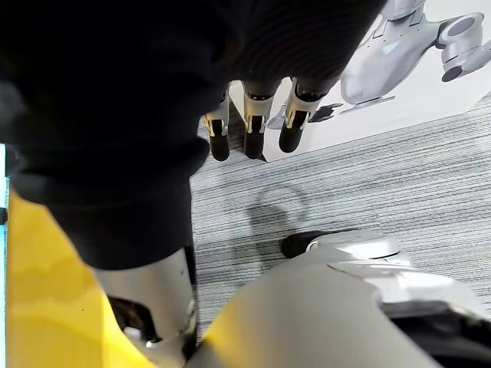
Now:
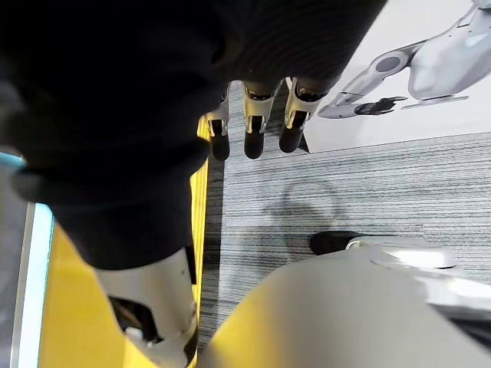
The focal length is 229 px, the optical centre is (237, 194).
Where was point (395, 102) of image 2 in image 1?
[333, 108]
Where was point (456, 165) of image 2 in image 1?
[396, 158]
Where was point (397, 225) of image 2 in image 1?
[355, 219]
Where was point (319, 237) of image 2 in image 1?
[288, 241]
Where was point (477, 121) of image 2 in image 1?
[407, 116]
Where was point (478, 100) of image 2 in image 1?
[404, 99]
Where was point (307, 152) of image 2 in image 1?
[265, 161]
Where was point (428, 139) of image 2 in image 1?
[369, 137]
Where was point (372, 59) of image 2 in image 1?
hidden
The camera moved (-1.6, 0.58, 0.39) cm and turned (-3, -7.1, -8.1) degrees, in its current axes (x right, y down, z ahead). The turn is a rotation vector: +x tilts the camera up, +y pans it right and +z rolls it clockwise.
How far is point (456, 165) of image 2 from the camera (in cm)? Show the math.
Match in image 1: (396, 158)
Lens distortion: small
With the camera's turn undone = (396, 158) rotated by (3, 7.1, 8.1) degrees = (449, 169)
Disparity in x = 449 − 456 = -7 px, too small to triangulate
Depth by eye ≈ 44.2 cm
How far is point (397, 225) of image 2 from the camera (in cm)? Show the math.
Match in image 1: (355, 219)
Lens distortion: small
With the camera's turn undone = (355, 219) rotated by (3, 7.1, 8.1) degrees = (388, 228)
Disparity in x = 388 − 397 = -9 px, too small to triangulate
Depth by eye ≈ 46.6 cm
